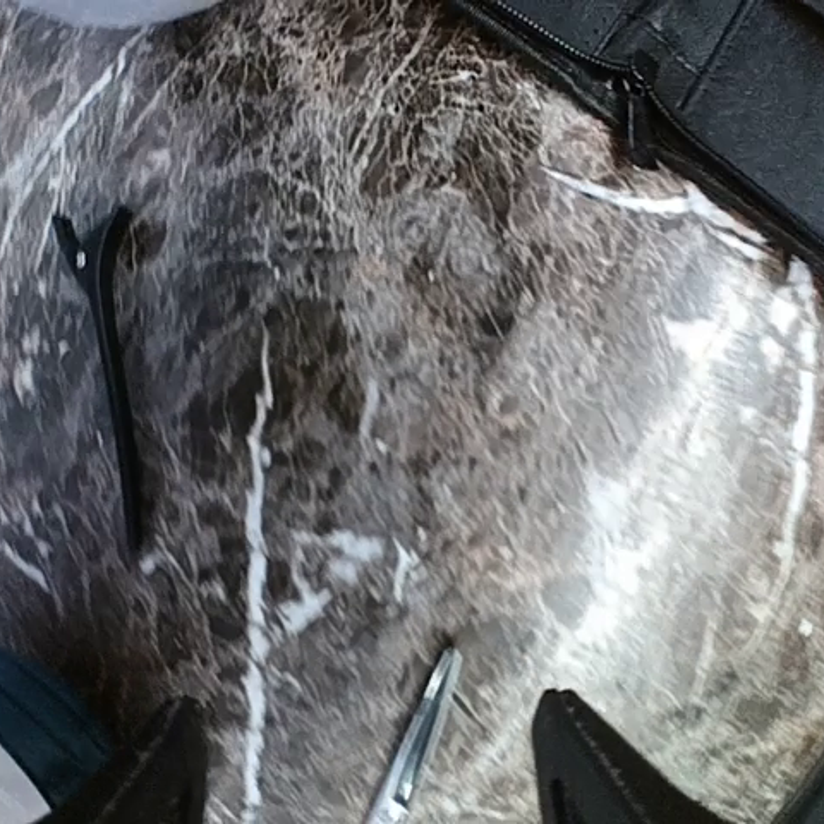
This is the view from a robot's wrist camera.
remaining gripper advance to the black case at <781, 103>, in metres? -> Estimated 0.094 metres.
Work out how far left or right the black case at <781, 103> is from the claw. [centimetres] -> For the black case at <781, 103>: 12.5 centimetres to the right.
